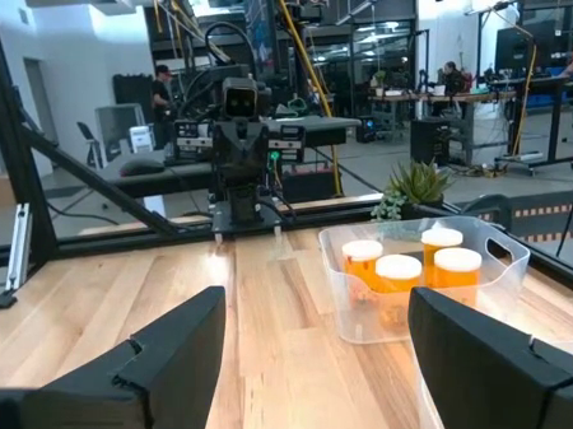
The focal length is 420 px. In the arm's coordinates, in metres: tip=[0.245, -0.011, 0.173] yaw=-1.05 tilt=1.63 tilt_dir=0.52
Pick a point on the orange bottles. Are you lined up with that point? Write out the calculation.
Orange bottles: at (415, 275)
Going straight down, the gripper lands: below the image
Offset right in the image ≈ 0.104 m
Offset up in the image ≈ 0.271 m
Image right, in the arm's axes = (cos(yaw), sin(yaw)) = (cos(-1.05), sin(-1.05)) = (0.498, -0.867)
Image up, in the arm's axes = (-sin(yaw), cos(yaw)) = (0.867, 0.498)
Move = offset right × image right + offset up × image up = 0.104 × (0.498, -0.867) + 0.271 × (0.867, 0.498) = (0.287, 0.045) m
Target = tip + move = (0.245, -0.011) + (0.287, 0.045) = (0.532, 0.034) m
Distance to move = √(0.287² + 0.045²) = 0.291 m
Lined up (within 0.02 m)? 0.291 ≥ 0.02, so no
